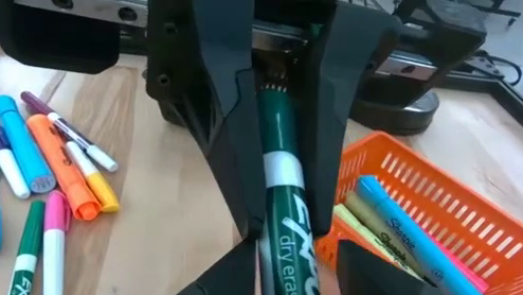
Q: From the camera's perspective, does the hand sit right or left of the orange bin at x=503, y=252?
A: left
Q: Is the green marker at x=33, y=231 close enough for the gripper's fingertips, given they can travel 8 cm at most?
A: no
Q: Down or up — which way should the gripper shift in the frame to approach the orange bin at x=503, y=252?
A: down
